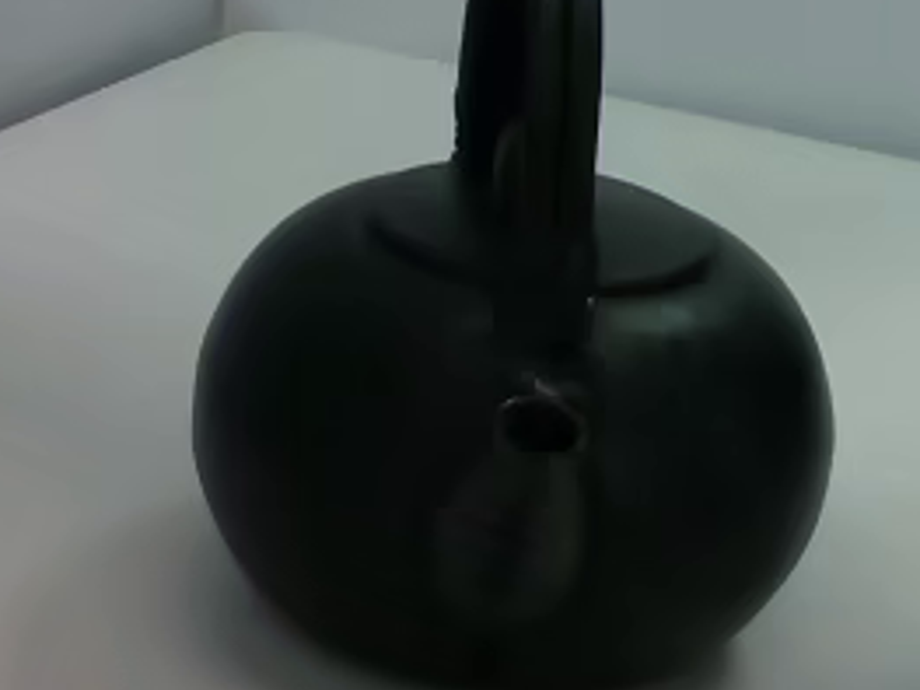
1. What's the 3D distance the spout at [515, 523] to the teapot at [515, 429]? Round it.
2 centimeters
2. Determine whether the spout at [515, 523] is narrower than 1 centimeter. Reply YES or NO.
NO
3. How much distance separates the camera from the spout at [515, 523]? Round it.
39 centimeters
